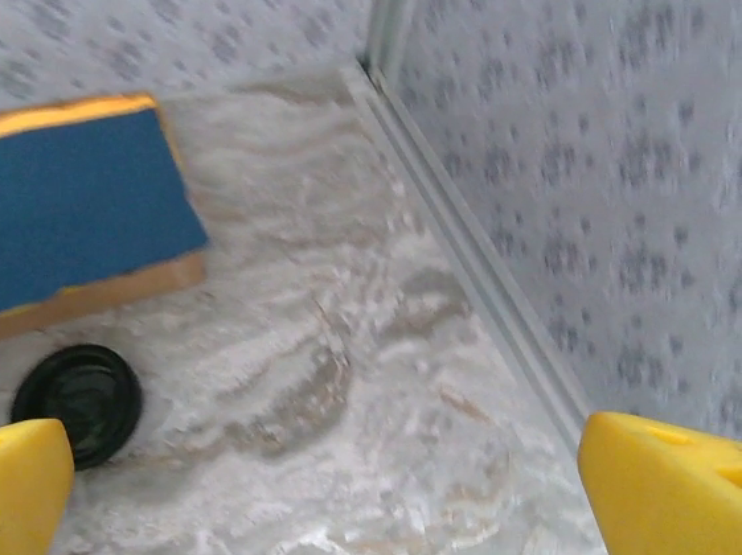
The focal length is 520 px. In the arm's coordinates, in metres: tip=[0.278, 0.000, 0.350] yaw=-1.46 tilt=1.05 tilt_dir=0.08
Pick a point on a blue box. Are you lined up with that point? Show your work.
Blue box: pixel (56, 206)
Spot straight below the gripper: below the image
Gap right in the image ≈ -0.214 m
Gap up in the image ≈ 0.260 m
Image right, in the arm's axes = (cos(yaw), sin(yaw)) = (cos(-1.46), sin(-1.46)) = (0.111, -0.994)
Image up, in the arm's axes = (-sin(yaw), cos(yaw)) = (0.994, 0.111)
Move = gap right * image right + gap up * image up = -0.214 * (0.111, -0.994) + 0.260 * (0.994, 0.111) = (0.235, 0.242) m
New position = tip + move = (0.278, 0.000) + (0.235, 0.242) = (0.513, 0.242) m
Length of the move = sqrt(0.235^2 + 0.242^2) = 0.337 m
Lined up (within 0.02 m)? 0.337 >= 0.02, so no
